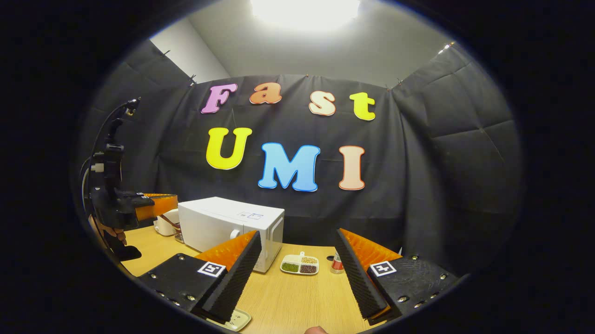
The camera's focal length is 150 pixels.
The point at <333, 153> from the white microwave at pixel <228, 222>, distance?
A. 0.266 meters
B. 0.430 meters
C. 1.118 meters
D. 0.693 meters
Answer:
D
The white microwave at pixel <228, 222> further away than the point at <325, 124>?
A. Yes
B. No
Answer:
B
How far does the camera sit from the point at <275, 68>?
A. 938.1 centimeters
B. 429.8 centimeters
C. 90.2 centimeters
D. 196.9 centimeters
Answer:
D
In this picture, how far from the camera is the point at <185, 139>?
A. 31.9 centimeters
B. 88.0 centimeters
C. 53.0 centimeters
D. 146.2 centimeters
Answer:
B
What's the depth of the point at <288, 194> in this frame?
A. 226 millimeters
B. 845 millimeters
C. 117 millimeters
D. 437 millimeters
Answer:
B
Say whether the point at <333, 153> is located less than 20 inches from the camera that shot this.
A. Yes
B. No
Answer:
B
